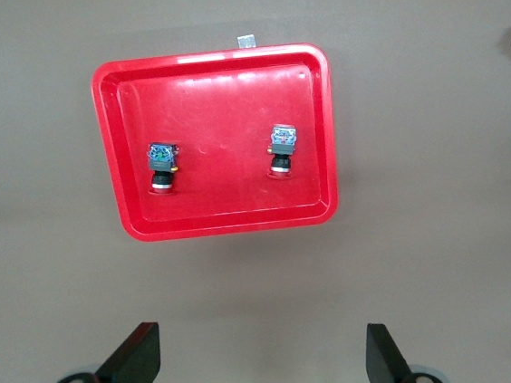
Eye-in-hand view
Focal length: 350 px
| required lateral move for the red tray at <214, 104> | left |
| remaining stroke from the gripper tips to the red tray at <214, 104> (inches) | 14.6 |
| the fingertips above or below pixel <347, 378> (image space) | above |
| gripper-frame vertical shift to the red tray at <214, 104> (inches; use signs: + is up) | +6.7 |
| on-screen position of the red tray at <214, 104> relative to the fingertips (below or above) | above |
